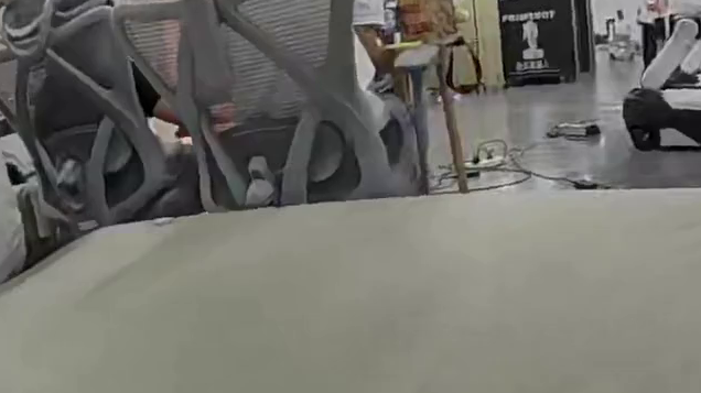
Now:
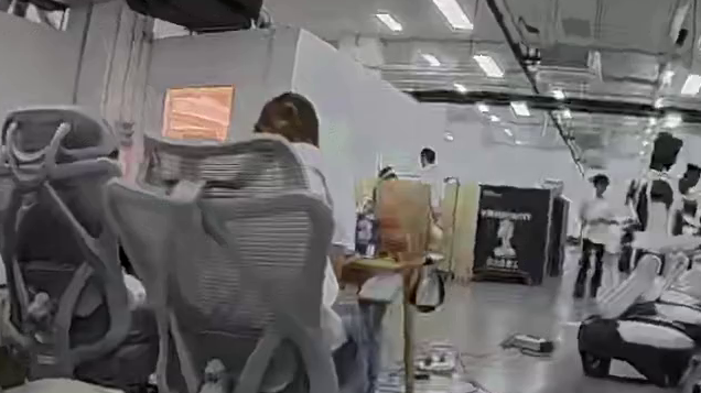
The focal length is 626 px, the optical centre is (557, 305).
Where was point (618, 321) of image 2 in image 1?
[662, 91]
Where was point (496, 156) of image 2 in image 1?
out of view
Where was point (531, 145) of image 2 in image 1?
out of view
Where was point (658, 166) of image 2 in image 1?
out of view
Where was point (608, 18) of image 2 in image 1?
out of view
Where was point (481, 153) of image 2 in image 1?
out of view
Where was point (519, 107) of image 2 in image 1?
out of view
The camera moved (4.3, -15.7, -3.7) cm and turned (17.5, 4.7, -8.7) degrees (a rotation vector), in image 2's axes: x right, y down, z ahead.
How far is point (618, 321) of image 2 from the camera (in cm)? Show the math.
Same point in image 1: (662, 91)
Lens distortion: too large to triangulate
Depth by eye ≈ 377.5 cm
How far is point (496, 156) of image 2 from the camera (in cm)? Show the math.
Same point in image 1: out of view, so can't triangulate
Depth by eye ≈ 750.4 cm
